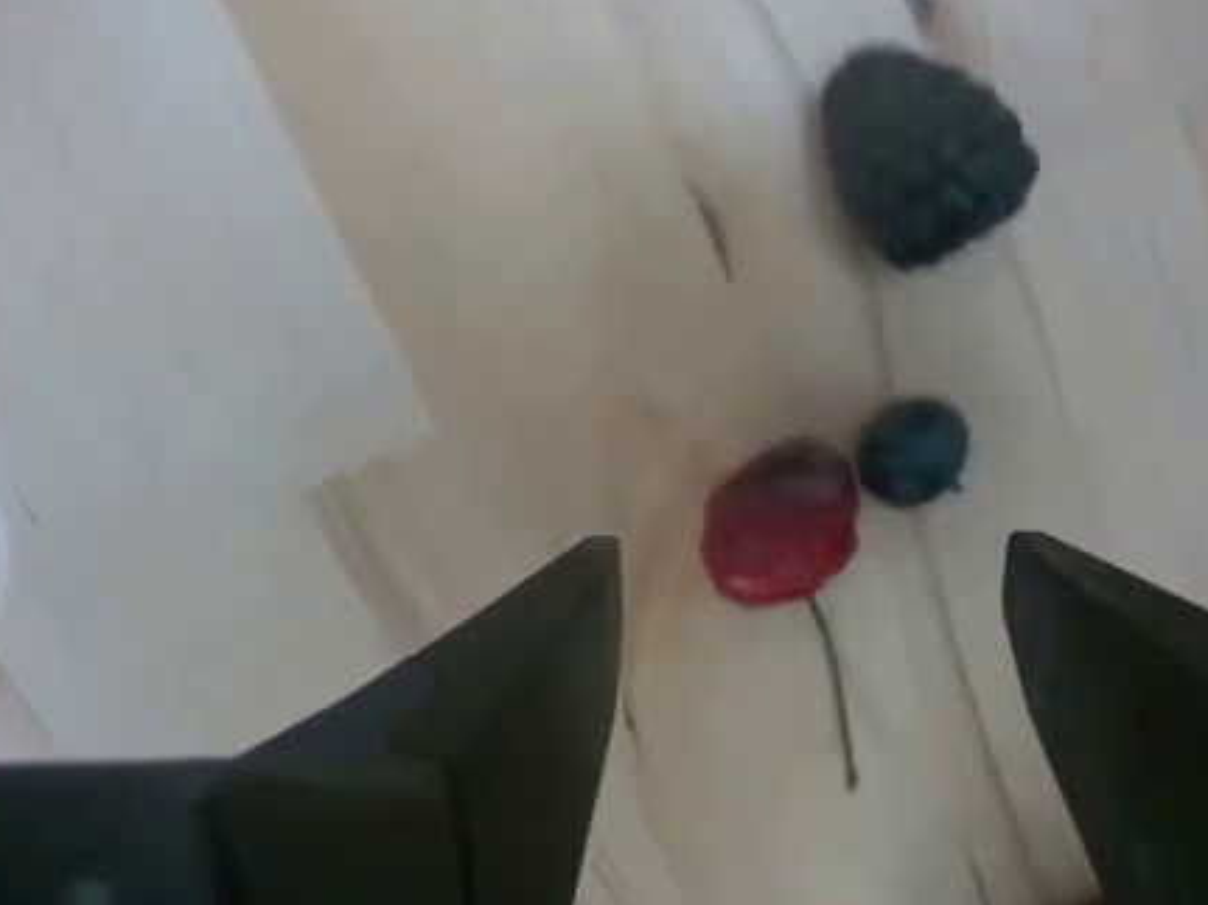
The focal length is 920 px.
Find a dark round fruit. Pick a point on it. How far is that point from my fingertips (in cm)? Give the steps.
Where the fingertips would meet: at (816, 565), depth: about 10.9 cm
Dark round fruit: at (929, 152), depth: about 10.6 cm
Ahead = object depth - fingertip depth = 10.6 - 10.9 = -0.3 cm
Right of the fingertips: about 1.3 cm
Down from the fingertips: about -4.8 cm
Distance = sqrt(ahead^2 + right^2 + down^2) = sqrt((-0.3)^2 + 1.3^2 + (-4.8)^2) = 5.0 cm
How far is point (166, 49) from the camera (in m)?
0.112
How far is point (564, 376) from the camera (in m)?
0.123
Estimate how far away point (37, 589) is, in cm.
12.4
